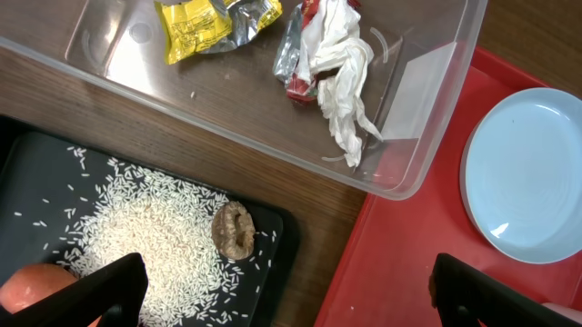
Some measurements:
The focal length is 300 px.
The red tray at pixel (406, 230) sits 25 centimetres from the gripper's fingertips.
With respect to the fingers, the light blue bowl at pixel (522, 155) is located on the right.
Moving straight along its axis, the tool tip reaches the level of the light blue bowl at pixel (522, 155) after 23 centimetres.
